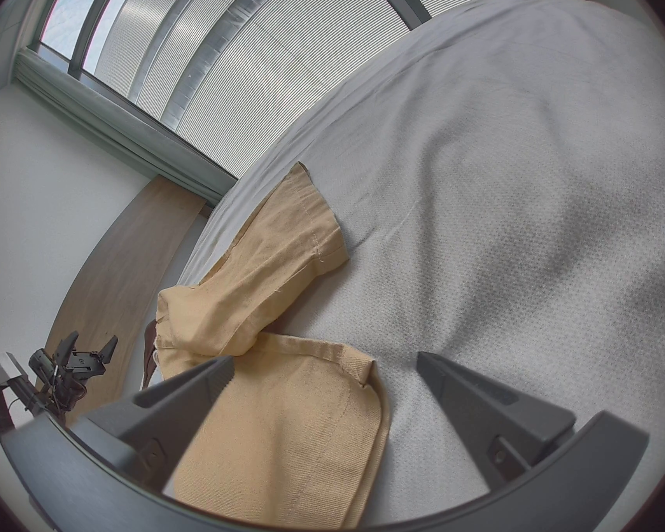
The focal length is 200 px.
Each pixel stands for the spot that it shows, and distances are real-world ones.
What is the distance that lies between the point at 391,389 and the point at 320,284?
0.081m

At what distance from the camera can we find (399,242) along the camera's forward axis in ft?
0.373

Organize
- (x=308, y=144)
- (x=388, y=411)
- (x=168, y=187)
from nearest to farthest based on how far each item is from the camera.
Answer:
(x=388, y=411), (x=308, y=144), (x=168, y=187)

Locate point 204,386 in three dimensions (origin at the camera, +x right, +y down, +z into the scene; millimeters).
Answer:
(-49, 47, 63)

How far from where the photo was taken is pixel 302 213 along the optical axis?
195 mm

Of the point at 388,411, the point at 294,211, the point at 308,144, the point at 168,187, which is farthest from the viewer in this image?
the point at 168,187

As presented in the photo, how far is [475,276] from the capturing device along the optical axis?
77 mm

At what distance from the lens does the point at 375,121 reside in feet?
0.706

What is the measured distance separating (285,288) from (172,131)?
145.9 centimetres

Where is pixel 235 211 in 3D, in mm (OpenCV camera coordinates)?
(-278, -154, 530)

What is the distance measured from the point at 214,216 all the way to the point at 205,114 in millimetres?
606

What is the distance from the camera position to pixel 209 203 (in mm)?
1199

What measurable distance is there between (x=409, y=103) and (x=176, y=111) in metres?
1.360

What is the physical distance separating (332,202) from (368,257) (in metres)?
0.084

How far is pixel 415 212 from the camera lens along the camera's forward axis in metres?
0.114

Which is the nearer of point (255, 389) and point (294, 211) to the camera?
point (255, 389)

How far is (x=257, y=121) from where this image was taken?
3.001 ft

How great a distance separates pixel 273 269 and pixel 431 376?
0.121m

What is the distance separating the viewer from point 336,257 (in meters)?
0.132

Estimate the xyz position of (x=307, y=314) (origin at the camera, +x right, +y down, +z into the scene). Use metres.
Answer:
(-0.017, 0.034, 0.137)

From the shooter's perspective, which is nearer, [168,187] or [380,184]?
[380,184]

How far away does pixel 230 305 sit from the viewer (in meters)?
0.157
